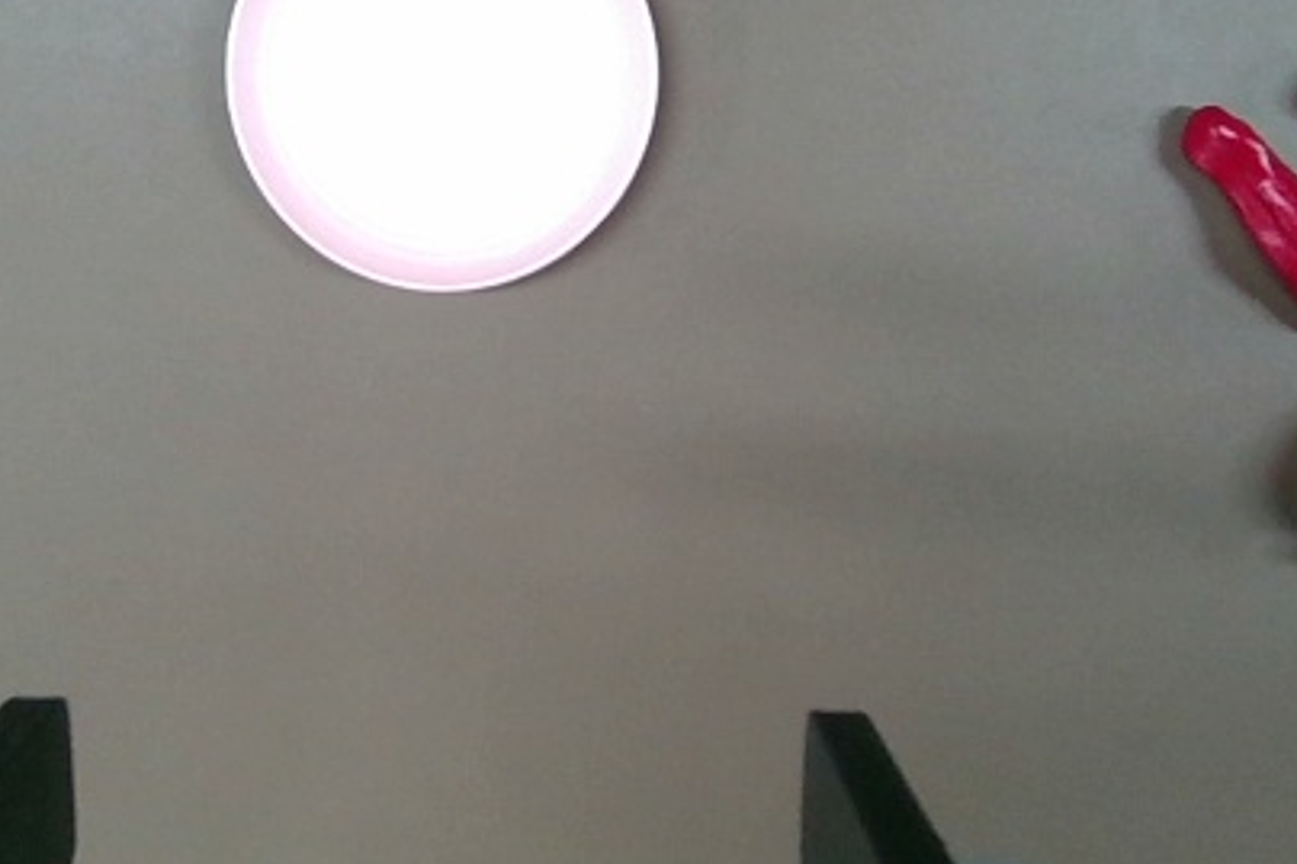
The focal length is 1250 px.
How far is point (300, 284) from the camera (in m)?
0.615
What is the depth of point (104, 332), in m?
0.624
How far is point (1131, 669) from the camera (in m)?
0.633
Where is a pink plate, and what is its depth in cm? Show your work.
Position in the image: (438, 33)
Endpoints: (229, 72), (656, 72)
Size in pixels = 656 − 229 = 427 px
Physical size ≈ 19.6 cm
Distance = focal length × physical size / size in pixels = 1250 × 19.6 / 427 = 57.4 cm
